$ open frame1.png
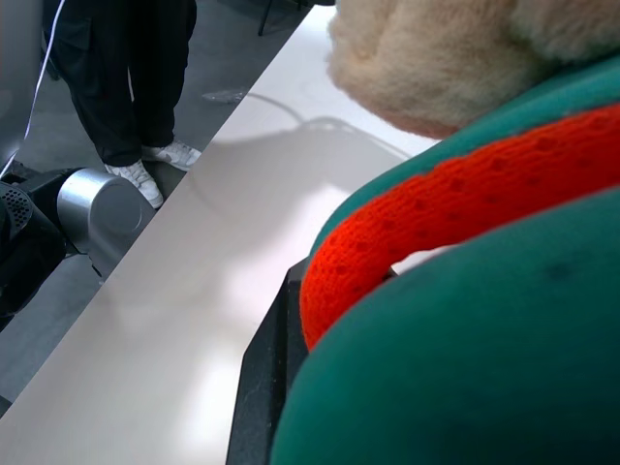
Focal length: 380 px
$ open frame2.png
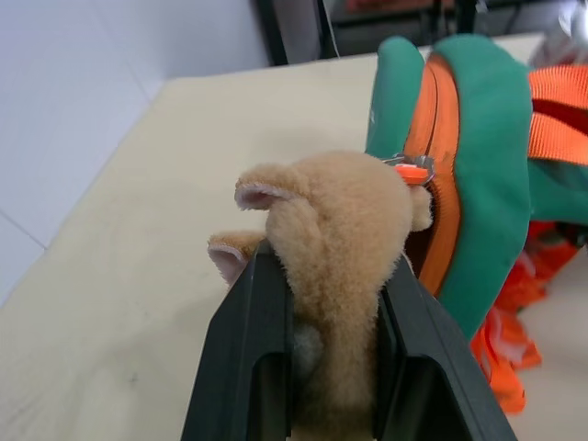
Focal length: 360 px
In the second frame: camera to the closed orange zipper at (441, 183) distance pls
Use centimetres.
11.0 centimetres
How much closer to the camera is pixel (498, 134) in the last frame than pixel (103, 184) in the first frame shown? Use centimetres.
23.1 centimetres
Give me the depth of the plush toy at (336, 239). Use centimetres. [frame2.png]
6.8 centimetres
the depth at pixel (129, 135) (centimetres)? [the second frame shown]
54.7 centimetres
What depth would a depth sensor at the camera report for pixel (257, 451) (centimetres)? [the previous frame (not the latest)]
6.5 centimetres
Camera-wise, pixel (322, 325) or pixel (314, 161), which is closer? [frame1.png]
Pixel (322, 325)
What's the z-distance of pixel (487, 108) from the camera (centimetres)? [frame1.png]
7.2 centimetres
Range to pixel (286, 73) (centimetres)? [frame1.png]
41.5 centimetres
